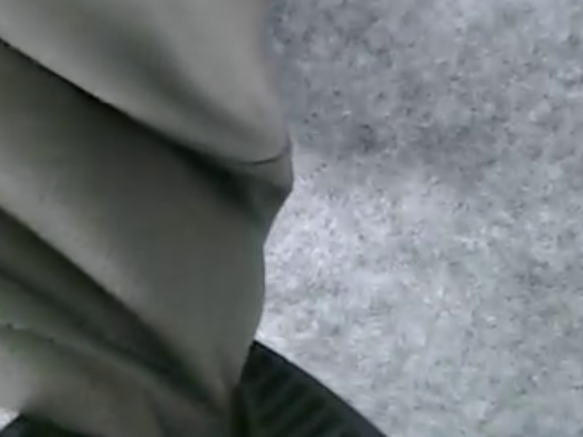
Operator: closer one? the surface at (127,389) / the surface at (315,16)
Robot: the surface at (127,389)
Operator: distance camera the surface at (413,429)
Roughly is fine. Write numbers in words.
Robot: twenty centimetres
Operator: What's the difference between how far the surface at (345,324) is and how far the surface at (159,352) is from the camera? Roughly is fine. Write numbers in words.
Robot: seven centimetres
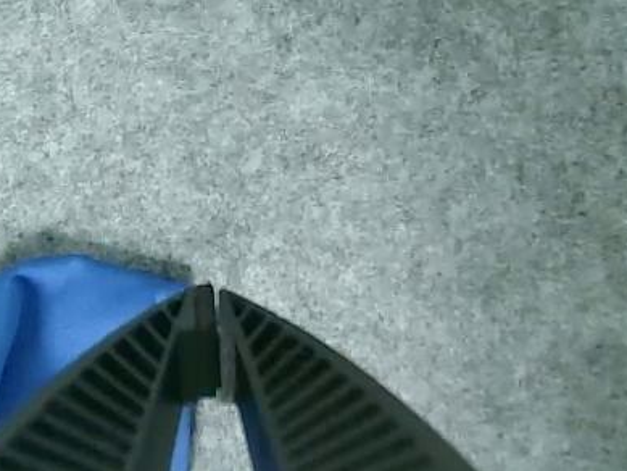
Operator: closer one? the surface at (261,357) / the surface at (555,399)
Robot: the surface at (261,357)
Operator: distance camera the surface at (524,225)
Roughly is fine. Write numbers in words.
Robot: twenty-four centimetres
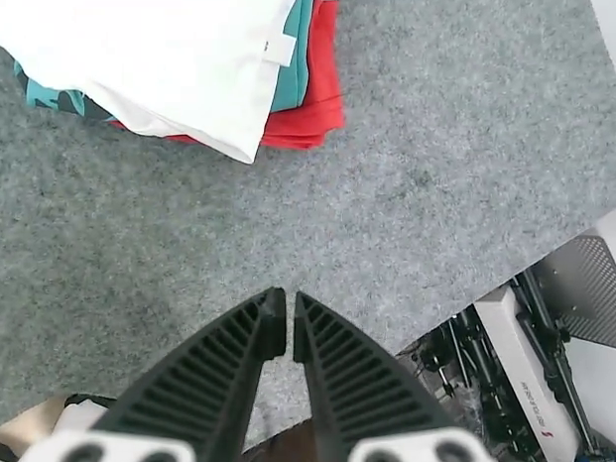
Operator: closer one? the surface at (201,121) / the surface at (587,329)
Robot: the surface at (201,121)
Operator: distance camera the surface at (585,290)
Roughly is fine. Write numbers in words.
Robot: ninety-one centimetres
